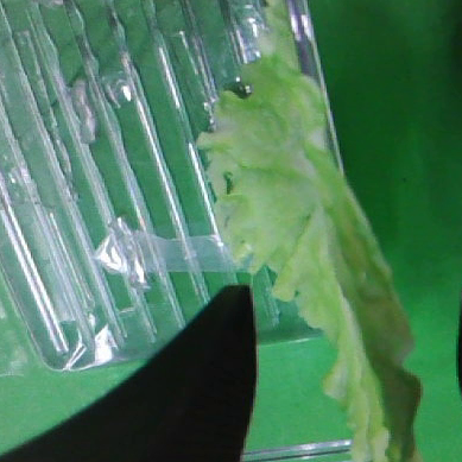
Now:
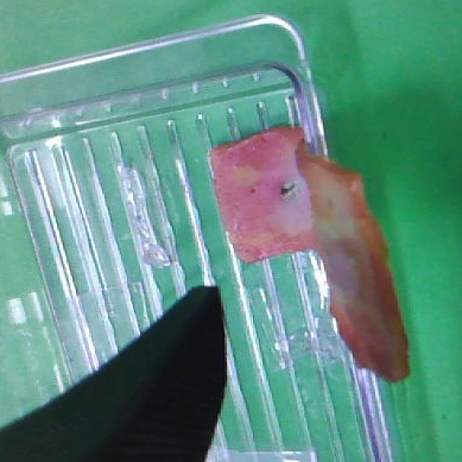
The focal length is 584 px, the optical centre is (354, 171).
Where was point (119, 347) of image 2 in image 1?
[12, 122]
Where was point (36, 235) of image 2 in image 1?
out of view
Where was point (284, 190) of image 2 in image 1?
out of view
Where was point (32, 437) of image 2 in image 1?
on the gripper
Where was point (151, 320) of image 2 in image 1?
[47, 82]
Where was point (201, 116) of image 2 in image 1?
out of view
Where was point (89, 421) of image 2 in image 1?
on the gripper
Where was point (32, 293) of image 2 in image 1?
out of view
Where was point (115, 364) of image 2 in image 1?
on the gripper
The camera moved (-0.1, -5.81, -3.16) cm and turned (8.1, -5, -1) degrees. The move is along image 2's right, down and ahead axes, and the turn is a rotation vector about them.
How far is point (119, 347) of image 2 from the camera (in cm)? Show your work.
Match in image 1: (12, 122)
Lens distortion: too large to triangulate
Depth: about 22.2 cm
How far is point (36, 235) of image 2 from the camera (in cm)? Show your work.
Match in image 1: out of view, so can't triangulate
Depth: about 21.9 cm
